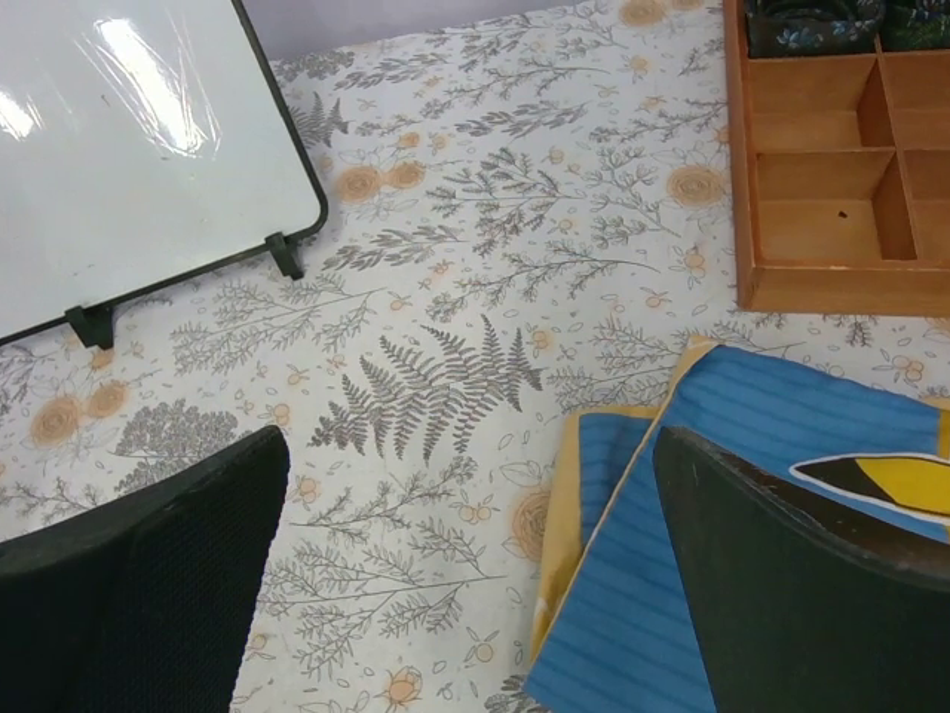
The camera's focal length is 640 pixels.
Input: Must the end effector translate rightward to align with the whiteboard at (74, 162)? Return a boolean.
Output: false
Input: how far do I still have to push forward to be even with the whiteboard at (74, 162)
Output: 29.8 cm
